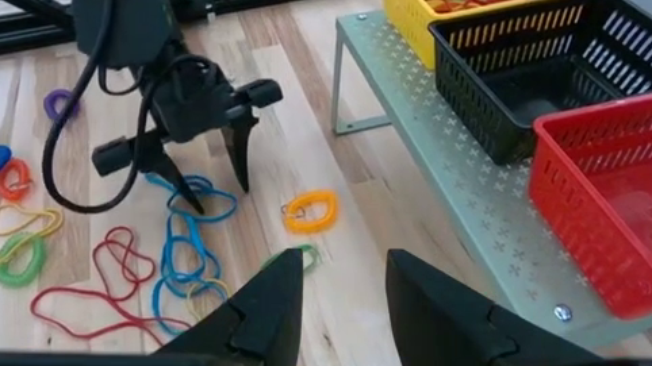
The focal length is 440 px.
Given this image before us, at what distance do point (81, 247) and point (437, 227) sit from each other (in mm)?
346

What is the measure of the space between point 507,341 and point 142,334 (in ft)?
1.189

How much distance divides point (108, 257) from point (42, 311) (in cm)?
7.0

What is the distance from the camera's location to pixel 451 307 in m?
0.073

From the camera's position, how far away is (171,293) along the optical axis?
0.383 m

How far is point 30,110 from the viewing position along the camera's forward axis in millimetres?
531

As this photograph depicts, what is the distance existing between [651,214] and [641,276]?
11.4 centimetres

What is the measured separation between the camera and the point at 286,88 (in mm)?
565

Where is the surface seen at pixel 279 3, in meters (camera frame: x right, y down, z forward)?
(-0.074, -0.284, 0.695)

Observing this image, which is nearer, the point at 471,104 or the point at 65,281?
the point at 471,104

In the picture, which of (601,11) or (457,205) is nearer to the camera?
(457,205)

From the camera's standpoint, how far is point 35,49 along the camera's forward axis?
61.2 centimetres

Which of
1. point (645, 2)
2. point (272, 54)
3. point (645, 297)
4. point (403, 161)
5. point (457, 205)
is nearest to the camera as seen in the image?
point (645, 297)

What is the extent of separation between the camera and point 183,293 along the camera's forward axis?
1.250 feet

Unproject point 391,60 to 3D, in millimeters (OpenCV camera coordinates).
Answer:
(55, -104, 377)

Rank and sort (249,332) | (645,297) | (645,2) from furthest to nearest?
(645,2), (645,297), (249,332)

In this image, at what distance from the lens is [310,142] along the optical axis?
0.504 meters

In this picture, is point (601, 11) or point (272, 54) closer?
point (601, 11)

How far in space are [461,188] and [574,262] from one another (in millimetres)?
76

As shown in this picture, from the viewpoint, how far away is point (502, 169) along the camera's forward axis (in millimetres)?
300

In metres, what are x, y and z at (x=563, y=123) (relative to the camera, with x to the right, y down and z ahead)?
(0.133, -0.033, 0.253)

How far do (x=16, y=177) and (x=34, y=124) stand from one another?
0.088m

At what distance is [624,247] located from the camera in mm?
209
